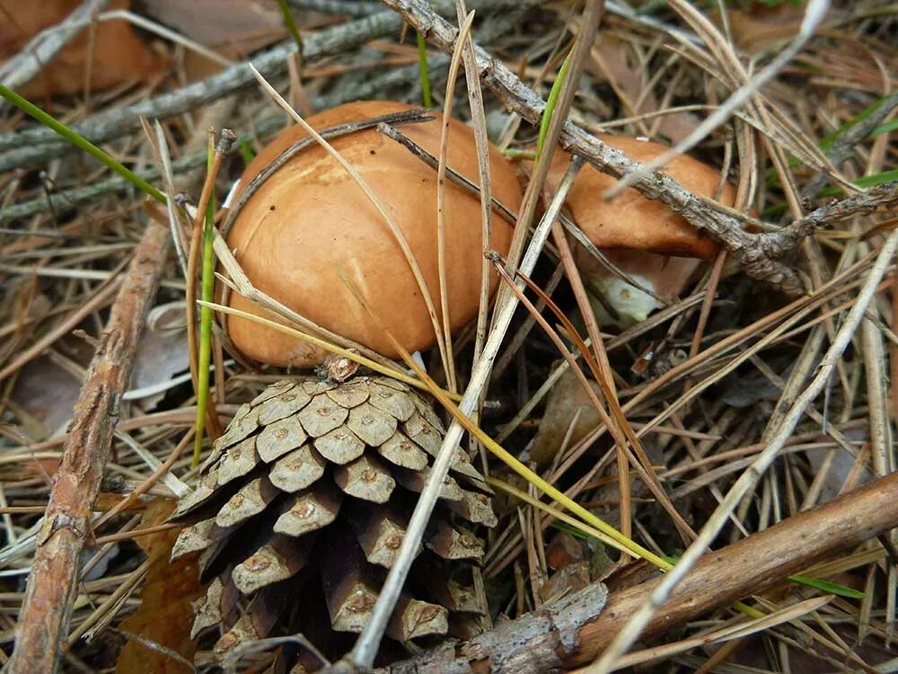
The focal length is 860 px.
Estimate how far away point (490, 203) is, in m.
0.137
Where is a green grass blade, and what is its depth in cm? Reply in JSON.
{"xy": [204, 317], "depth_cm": 14.3}
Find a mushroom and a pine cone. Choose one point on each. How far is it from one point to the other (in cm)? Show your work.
Mushroom: at (359, 236), depth ≈ 12.9 cm
Pine cone: at (329, 517), depth ≈ 11.3 cm
Gap in the image plane ≈ 3.9 cm
Depth gap = 12.9 - 11.3 = 1.6 cm
Total distance = √(gap in the image plane² + depth gap²) = √(3.9² + 1.6²) = 4.2 cm
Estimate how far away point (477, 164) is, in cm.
14.2
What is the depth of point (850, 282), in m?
0.151
